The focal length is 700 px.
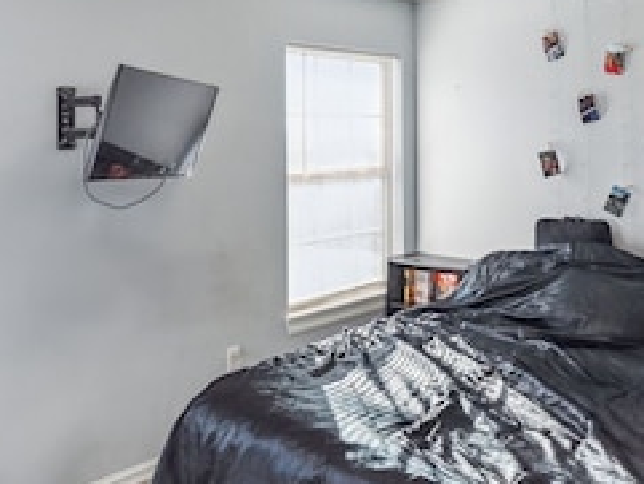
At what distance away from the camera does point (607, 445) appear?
200 cm

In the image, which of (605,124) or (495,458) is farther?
(605,124)

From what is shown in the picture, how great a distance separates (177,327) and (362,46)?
180 centimetres

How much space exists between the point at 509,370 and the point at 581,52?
70.2 inches

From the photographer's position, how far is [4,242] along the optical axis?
3.05 m

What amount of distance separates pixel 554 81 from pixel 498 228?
92 cm

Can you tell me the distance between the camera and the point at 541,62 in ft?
11.8

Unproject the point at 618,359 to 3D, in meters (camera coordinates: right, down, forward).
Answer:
(1.16, 0.46, 2.64)

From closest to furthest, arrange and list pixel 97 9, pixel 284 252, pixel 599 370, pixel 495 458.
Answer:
pixel 495 458, pixel 599 370, pixel 97 9, pixel 284 252

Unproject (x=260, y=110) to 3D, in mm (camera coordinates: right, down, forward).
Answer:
(-277, -683, 3683)

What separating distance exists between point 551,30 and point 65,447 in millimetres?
2927

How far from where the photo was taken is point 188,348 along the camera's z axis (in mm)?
3611

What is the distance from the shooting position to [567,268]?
10.3 feet

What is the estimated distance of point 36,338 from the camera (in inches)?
125

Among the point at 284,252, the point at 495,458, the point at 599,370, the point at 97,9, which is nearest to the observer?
the point at 495,458

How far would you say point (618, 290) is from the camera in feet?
9.32

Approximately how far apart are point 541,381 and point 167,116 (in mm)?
1813

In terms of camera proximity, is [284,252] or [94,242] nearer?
[94,242]

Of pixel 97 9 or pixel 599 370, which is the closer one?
pixel 599 370

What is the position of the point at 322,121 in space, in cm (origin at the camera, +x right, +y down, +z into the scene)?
(3, -70, 406)

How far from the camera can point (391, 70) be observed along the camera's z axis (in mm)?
4326

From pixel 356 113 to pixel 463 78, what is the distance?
68 centimetres

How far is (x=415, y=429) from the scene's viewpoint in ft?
7.18
